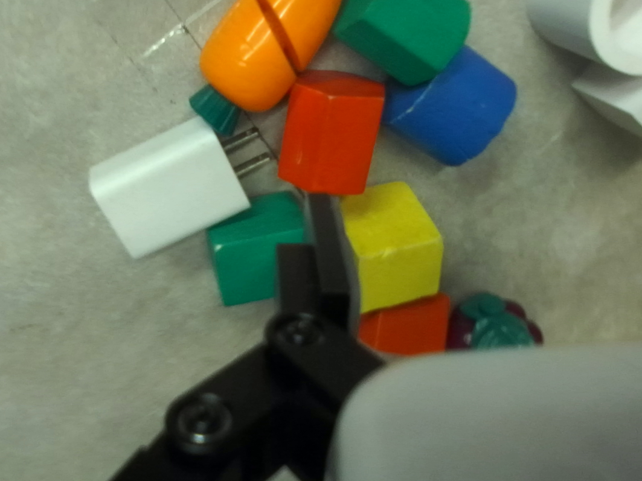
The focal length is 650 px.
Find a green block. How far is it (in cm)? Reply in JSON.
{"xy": [255, 251], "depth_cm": 26.1}
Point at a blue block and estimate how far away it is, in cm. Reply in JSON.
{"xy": [455, 108], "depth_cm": 25.2}
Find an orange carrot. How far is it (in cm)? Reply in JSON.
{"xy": [277, 23], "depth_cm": 22.6}
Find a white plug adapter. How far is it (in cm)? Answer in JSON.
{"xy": [168, 188], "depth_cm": 24.9}
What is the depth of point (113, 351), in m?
0.310
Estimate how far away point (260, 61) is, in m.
0.224
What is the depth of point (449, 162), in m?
0.273
